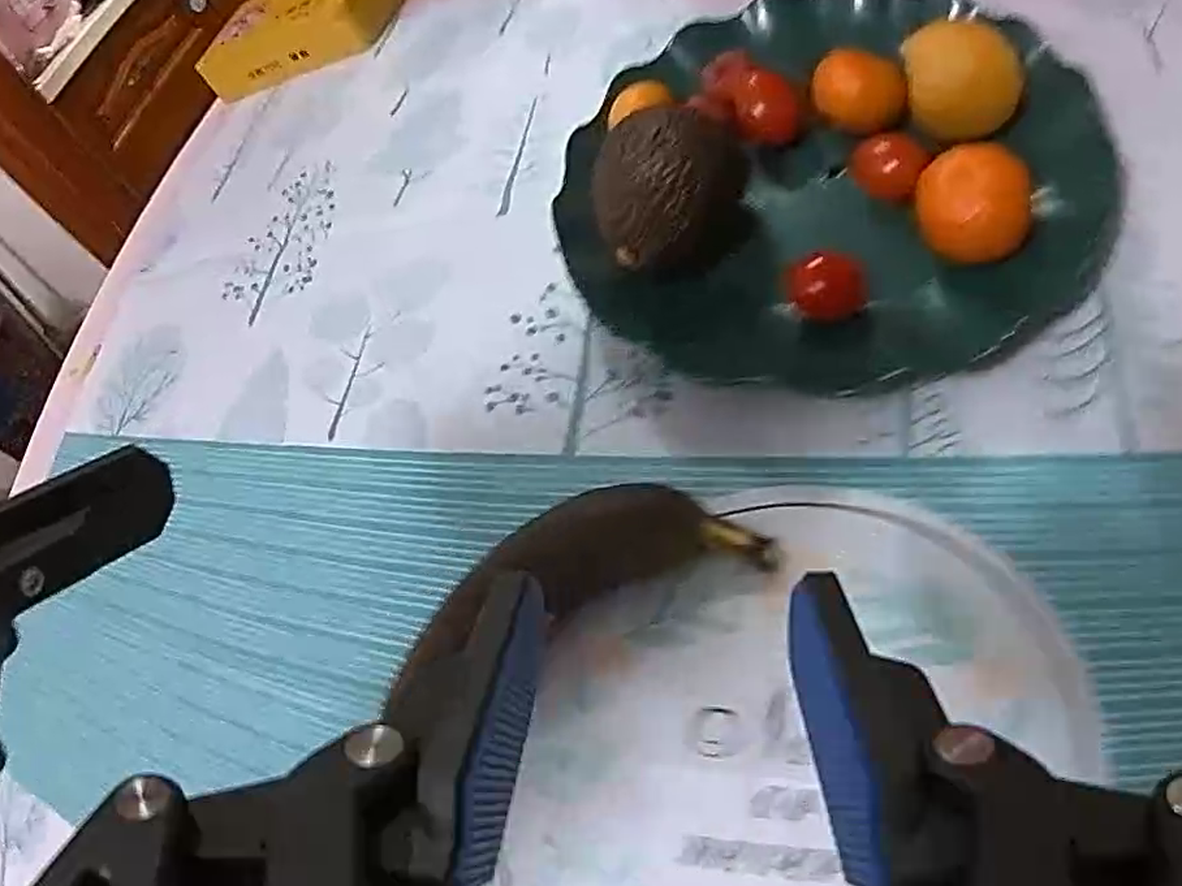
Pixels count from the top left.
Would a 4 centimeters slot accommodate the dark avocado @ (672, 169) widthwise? no
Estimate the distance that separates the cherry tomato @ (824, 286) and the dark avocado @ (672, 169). 7.2 centimeters
